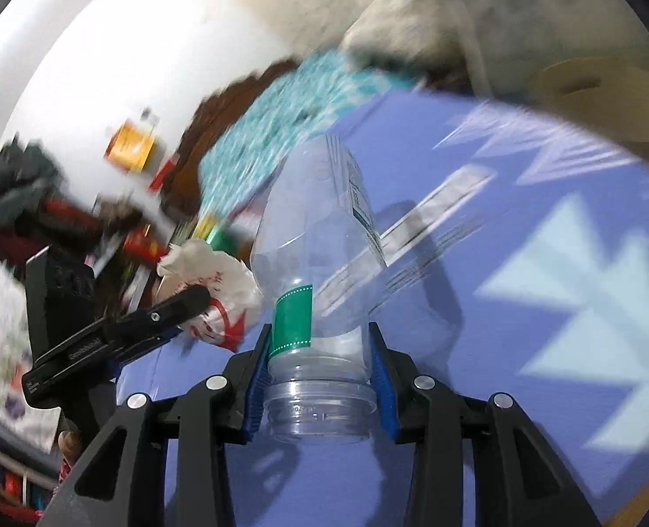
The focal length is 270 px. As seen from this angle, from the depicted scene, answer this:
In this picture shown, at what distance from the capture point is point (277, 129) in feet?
4.30

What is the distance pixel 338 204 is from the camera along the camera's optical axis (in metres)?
0.13

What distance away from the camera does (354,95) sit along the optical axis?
0.60 meters

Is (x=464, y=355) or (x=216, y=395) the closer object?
(x=216, y=395)

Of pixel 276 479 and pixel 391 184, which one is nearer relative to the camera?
pixel 276 479

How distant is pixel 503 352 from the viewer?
10.2 cm

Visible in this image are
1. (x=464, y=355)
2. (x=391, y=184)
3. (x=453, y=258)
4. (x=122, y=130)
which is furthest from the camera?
(x=122, y=130)

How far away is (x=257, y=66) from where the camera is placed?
184.1 centimetres

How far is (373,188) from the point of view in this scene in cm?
27.7

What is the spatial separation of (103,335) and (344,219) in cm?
14.3

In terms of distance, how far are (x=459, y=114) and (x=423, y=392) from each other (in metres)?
0.31

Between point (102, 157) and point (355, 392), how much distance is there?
8.894 feet

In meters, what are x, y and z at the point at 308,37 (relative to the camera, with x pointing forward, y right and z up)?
(1.579, -0.118, 1.783)

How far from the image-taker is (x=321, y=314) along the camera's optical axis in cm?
10.2

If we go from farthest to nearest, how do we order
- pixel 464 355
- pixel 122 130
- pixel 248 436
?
1. pixel 122 130
2. pixel 464 355
3. pixel 248 436

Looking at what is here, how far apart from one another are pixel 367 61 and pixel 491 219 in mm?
691

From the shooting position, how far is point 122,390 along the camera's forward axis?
54.6 centimetres

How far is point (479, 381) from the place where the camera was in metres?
0.10

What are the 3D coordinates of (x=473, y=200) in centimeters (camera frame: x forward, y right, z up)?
(16.9, 10.6, 4.5)

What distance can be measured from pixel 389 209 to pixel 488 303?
13.2 centimetres

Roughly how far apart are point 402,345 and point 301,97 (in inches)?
64.76

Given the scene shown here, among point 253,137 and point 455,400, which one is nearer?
point 455,400

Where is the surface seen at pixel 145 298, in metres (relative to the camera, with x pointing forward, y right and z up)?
(1.750, -1.373, -0.261)
